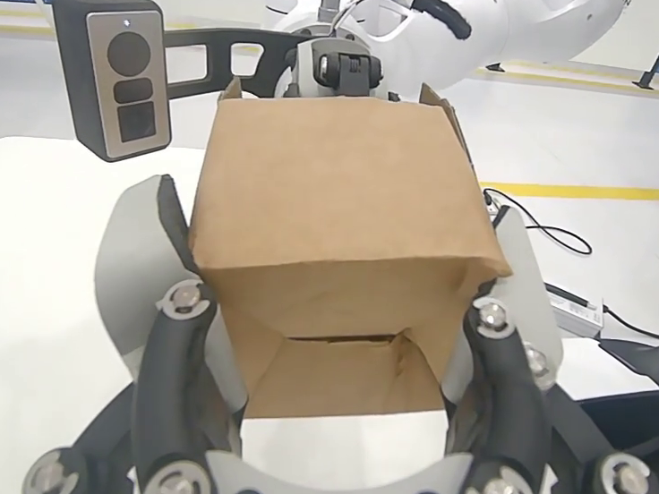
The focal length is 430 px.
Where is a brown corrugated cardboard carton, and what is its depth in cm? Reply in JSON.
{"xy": [345, 243], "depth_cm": 10.0}
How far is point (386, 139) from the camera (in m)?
0.122
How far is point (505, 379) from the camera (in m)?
0.076
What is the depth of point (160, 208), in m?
0.097
